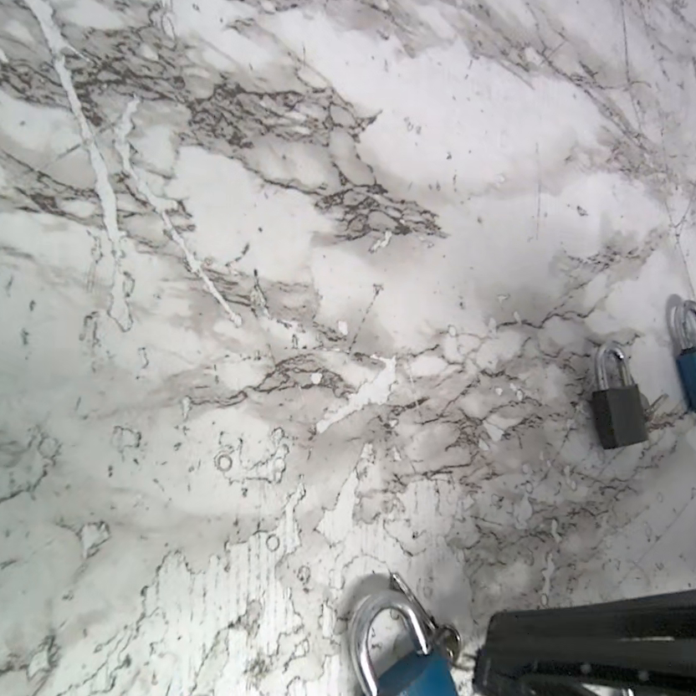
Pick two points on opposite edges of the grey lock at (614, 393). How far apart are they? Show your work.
Actual span ≈ 5.1 cm
Edge pixels: (604, 344), (626, 446)
Span in pixels = √((626 - 604)² + (446 - 344)²) = 104 px
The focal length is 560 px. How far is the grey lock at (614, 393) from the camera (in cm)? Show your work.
Depth = focal length · actual span / span in pixels = 560 · 5.1 / 104 = 27.5 cm
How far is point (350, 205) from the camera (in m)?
0.23
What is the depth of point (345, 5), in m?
0.25
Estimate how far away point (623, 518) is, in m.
0.29
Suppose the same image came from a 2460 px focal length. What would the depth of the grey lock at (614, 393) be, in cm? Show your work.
Depth = focal length · actual span / span in pixels = 2460 · 5.1 / 104 = 120.6 cm
